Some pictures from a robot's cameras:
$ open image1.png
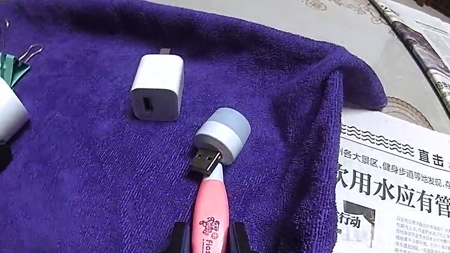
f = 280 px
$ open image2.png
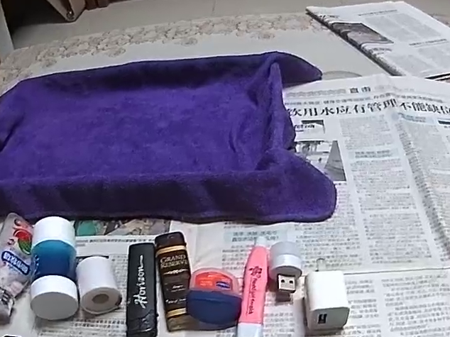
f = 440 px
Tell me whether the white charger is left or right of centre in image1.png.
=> Left
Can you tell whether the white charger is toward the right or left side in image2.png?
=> Right
